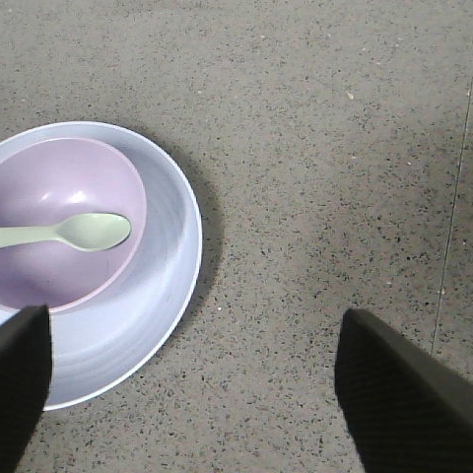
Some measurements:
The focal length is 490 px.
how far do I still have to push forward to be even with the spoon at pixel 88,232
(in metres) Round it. Around 0.25 metres.
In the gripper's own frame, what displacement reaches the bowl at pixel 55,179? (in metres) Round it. Left 0.12 metres, down 0.04 metres, forward 0.29 metres.
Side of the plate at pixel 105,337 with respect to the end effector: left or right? Left.
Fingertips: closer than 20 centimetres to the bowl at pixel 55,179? Nope.
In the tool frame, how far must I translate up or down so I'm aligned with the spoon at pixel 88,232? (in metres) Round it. Down 0.07 metres.
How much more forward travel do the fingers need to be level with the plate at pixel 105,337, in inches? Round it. Around 8 inches.
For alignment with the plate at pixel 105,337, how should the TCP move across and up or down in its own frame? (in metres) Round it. Left 0.06 metres, down 0.13 metres.
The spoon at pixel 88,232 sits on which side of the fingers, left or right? Left.
